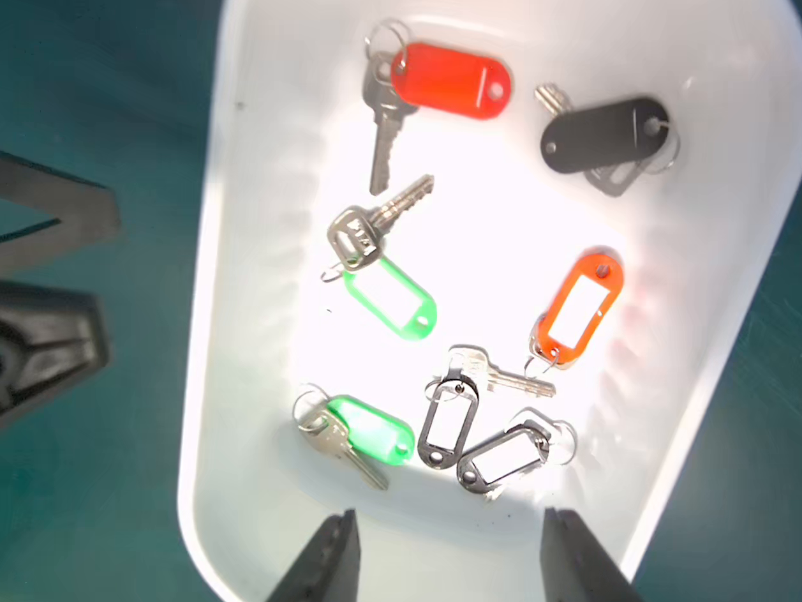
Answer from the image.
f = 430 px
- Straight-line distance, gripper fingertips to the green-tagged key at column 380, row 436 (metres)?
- 0.123 m
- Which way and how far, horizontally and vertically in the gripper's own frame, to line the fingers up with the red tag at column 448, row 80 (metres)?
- left by 0.002 m and up by 0.088 m
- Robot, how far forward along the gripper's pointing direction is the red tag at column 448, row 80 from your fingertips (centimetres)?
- 12.9 cm
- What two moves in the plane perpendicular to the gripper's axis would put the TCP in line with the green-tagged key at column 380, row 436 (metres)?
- left by 0.034 m and down by 0.058 m
